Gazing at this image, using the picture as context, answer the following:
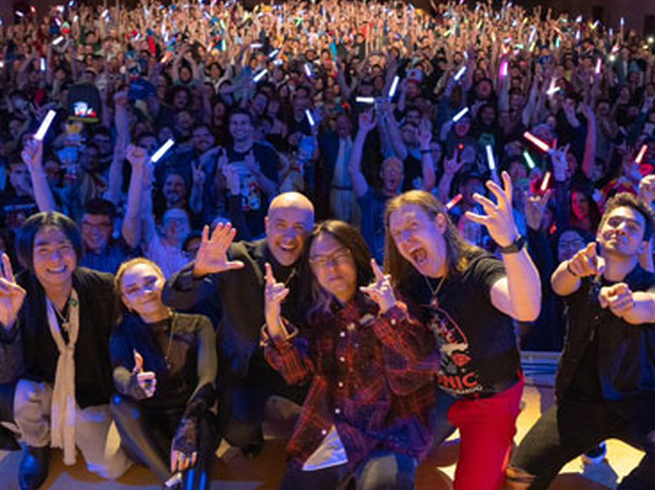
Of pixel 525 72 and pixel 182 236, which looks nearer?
pixel 182 236

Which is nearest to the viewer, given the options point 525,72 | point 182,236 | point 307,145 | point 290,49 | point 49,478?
point 49,478

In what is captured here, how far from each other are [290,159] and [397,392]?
9.00 ft

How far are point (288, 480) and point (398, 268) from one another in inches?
36.4

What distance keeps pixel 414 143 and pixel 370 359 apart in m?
3.19

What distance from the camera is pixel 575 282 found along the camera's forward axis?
8.55 feet

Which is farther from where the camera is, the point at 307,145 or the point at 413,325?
the point at 307,145

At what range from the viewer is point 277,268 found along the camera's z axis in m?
2.82

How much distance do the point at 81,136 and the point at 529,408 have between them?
12.1 feet

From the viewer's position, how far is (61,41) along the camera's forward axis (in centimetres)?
1221

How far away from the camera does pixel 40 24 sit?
18108 millimetres

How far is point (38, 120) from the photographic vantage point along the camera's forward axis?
5.98m

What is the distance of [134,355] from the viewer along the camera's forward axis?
279 centimetres

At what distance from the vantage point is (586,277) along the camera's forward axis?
2628 millimetres

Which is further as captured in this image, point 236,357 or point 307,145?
point 307,145

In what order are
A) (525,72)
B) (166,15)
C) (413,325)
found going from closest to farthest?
(413,325) → (525,72) → (166,15)

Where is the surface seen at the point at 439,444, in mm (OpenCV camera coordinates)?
(543, 952, 3152)

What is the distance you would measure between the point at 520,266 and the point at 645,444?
34.5 inches

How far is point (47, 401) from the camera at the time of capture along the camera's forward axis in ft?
9.47

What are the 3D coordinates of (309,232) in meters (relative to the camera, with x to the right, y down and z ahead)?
(-0.06, -0.05, 2.73)

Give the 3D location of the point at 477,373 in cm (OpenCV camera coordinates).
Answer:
(60, 51, 260)

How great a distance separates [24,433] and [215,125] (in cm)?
331

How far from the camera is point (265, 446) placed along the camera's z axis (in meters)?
3.22
